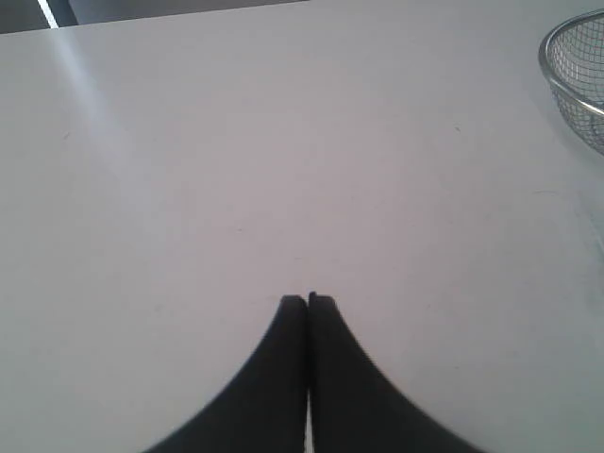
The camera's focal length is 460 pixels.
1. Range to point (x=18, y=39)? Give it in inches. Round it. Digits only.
27
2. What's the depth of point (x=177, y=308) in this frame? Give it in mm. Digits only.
282
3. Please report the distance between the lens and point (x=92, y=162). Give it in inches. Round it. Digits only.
16
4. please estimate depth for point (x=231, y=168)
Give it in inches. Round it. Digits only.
15
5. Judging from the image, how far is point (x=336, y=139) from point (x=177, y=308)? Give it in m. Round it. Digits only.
0.20
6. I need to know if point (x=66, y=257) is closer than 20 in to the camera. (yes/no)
yes
